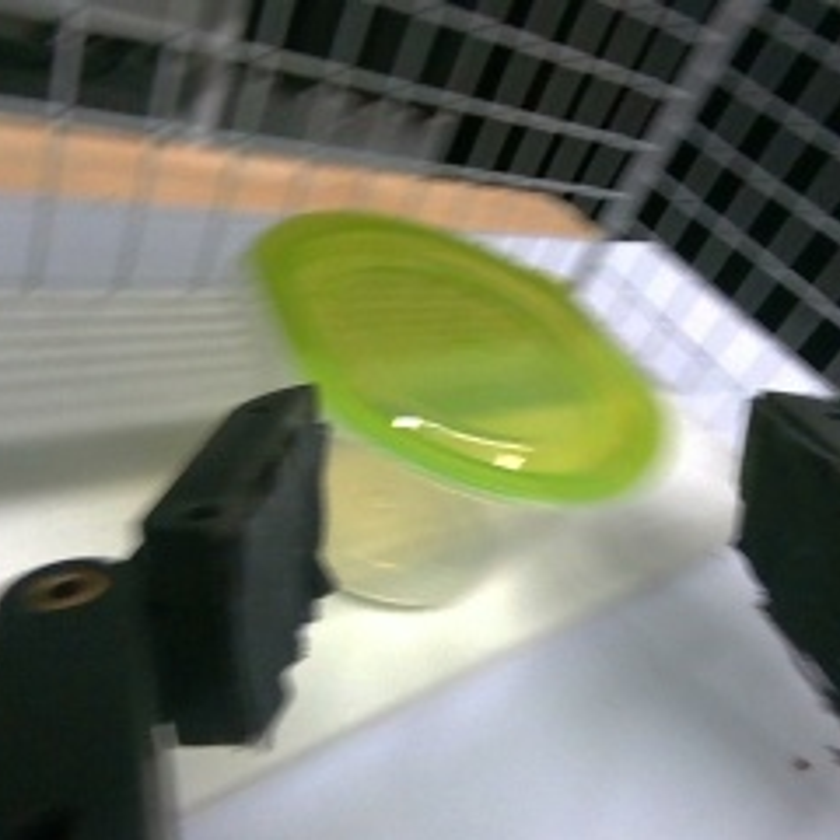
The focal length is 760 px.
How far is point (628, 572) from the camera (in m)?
0.246
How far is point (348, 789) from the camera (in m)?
0.168
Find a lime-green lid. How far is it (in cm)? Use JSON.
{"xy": [467, 372], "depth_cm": 18.0}
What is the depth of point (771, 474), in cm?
10.2
